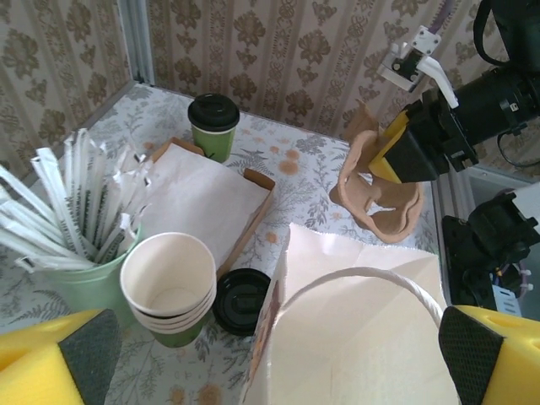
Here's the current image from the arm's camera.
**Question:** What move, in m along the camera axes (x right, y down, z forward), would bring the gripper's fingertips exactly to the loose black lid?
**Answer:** -0.040, 0.100, 0.362

